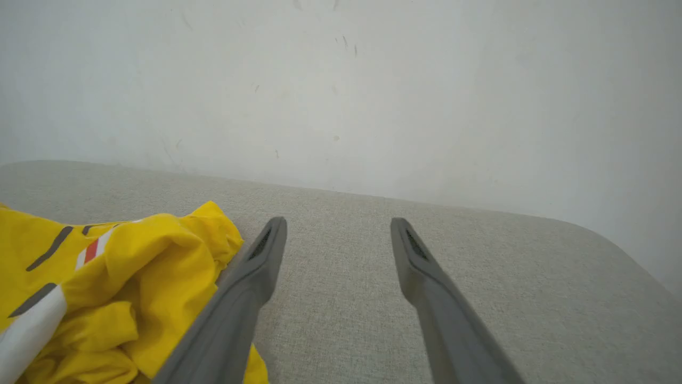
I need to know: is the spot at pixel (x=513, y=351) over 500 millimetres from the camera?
No.

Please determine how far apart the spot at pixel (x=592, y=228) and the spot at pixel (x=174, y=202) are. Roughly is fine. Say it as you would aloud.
Seven hundred fifty-five millimetres.

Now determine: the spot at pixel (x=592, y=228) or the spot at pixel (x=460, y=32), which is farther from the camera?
The spot at pixel (x=592, y=228).

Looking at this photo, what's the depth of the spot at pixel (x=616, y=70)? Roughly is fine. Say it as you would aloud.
Three hundred eighty millimetres.

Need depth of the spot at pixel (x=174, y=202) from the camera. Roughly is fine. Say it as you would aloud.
Three hundred thirty-nine millimetres.

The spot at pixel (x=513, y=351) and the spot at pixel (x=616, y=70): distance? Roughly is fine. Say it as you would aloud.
Four hundred sixty-four millimetres.

